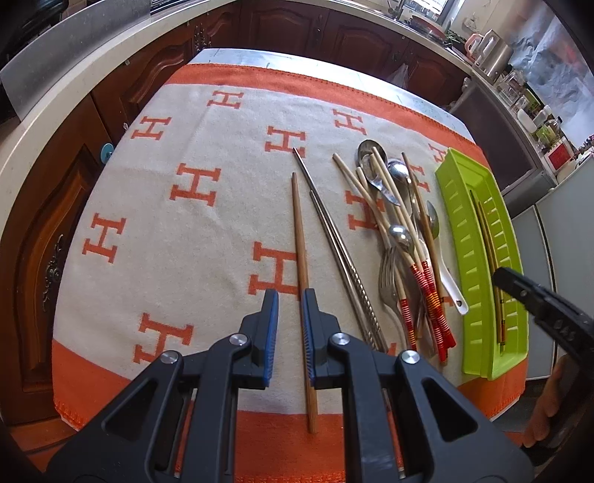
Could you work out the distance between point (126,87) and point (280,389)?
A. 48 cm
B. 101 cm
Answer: A
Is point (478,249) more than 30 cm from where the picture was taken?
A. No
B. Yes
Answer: A
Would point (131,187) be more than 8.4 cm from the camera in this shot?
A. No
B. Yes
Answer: B
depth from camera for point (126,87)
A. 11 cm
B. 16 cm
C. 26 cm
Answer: C
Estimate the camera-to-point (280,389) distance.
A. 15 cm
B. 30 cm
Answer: A
